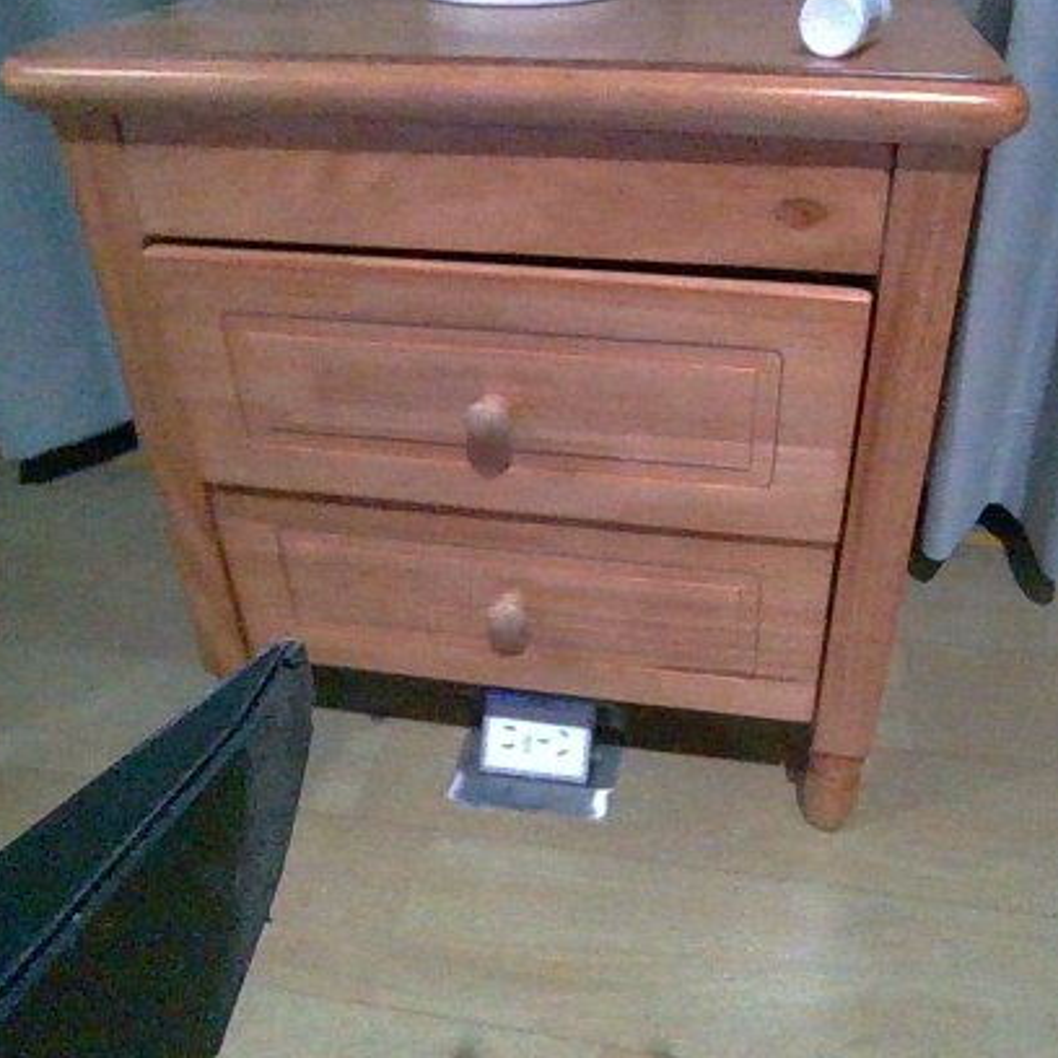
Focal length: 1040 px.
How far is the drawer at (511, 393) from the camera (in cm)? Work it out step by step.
Actual size ~ 37.7 cm
Edge pixels: (172, 372), (853, 416)
Apparent size = sqrt((853 - 172)**2 + (416 - 372)**2) = 682 px
Distance from the camera = focal length * actual size / apparent size = 1040 * 37.7 / 682 = 57.5 cm
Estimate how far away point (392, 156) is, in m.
0.503
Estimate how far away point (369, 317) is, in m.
0.544
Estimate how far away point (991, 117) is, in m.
0.441
